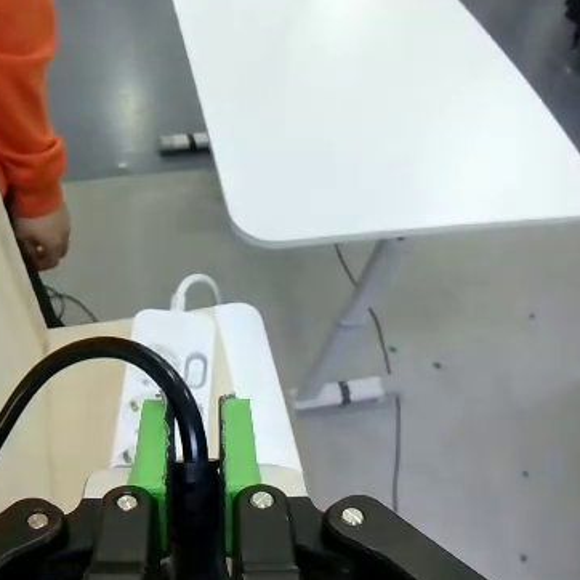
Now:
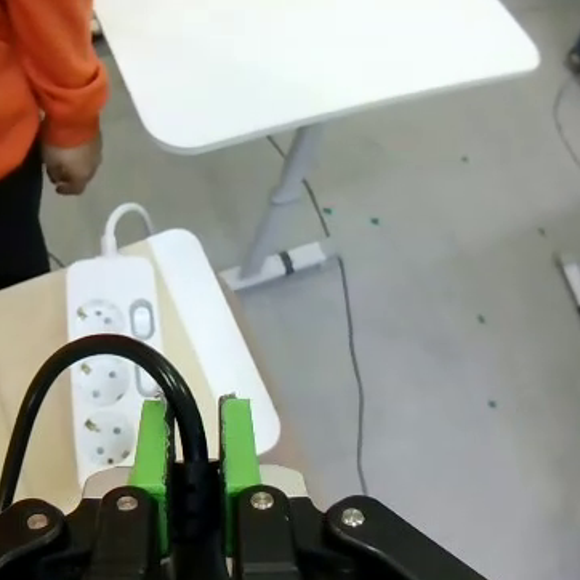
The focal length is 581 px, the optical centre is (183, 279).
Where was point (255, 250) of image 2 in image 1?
[316, 372]
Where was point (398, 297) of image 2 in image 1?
[447, 441]
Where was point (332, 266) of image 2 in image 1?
[389, 403]
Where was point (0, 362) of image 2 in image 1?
[55, 389]
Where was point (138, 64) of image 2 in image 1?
[232, 160]
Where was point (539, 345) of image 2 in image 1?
[579, 506]
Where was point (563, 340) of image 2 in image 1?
out of view
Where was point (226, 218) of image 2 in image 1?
[292, 340]
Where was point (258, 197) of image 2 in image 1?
[326, 325]
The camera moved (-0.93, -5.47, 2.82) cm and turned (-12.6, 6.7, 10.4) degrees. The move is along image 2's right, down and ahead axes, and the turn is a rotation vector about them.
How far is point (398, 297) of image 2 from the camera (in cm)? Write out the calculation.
Match in image 1: (447, 441)
Lens distortion: too large to triangulate
Estimated depth ≈ 150.1 cm
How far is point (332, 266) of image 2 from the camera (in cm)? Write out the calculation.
Match in image 1: (389, 403)
Lens distortion: too large to triangulate
Estimated depth ≈ 152.3 cm
